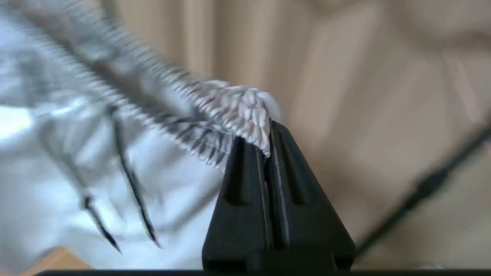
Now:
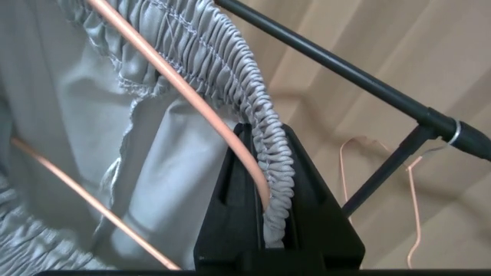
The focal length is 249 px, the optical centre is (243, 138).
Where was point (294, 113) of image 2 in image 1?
[360, 20]
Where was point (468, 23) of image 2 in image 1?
out of view
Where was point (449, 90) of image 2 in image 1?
out of view
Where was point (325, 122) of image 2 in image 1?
[409, 19]
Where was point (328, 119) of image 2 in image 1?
[414, 14]
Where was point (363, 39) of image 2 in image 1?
out of view
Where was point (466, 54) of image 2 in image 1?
out of view
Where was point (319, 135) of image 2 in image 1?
[401, 41]
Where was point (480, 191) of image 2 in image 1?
out of view
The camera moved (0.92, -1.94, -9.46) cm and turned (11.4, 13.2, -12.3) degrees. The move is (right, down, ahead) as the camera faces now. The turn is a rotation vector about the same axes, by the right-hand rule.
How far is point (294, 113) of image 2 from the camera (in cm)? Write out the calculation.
Same point in image 1: (360, 20)
Lens distortion: small
Corrected for the turn = (360, 20) rotated by (-11.4, -13.2, 12.3) degrees = (305, 100)
Disparity in y = 100 - 113 = -13 px
Pixels from centre = 100 - 138 = -38 px
Depth = (focal length × move down - pixels from centre × move ahead) / disparity = (249 × (-1.94) - (-38) × (-9.46)) / (-13) = (-483.06 - 359.48) / (-13) = -842.54 / (-13) = 64.8 cm
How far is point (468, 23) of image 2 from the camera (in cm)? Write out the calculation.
Same point in image 1: out of view, so can't triangulate
Estimated depth ≈ 40.7 cm
